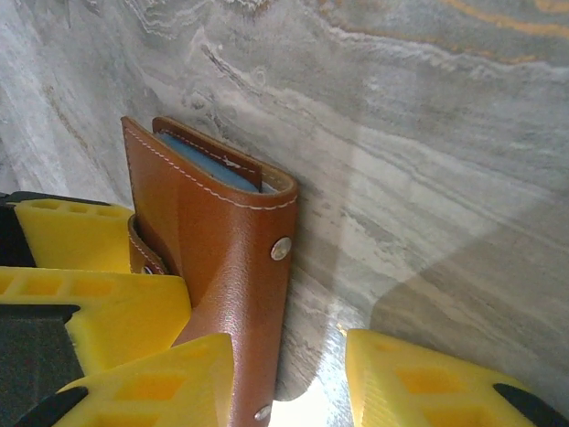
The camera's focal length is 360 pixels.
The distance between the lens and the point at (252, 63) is 8.9 cm.
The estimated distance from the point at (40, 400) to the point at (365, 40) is 10.9 cm.
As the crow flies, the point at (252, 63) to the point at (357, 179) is 4.0 cm.
